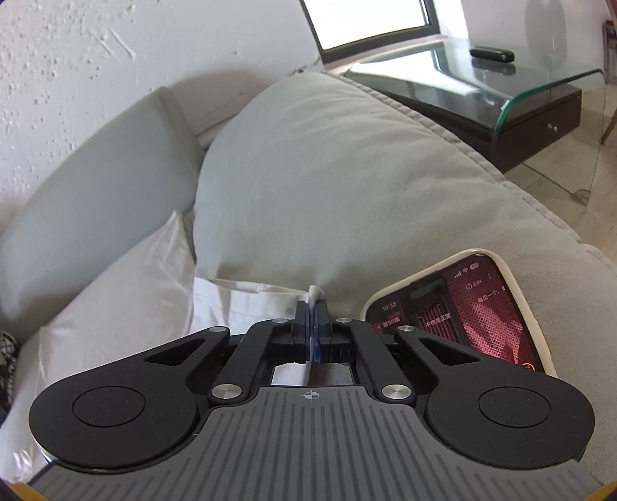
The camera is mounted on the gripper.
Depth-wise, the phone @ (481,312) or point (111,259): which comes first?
The phone @ (481,312)
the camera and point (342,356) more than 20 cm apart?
No
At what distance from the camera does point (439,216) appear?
About 16.7 cm
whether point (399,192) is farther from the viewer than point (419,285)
Yes
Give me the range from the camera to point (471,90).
About 34.9 cm
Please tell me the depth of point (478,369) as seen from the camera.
About 6.0 cm
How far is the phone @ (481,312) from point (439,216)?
About 7.4 cm
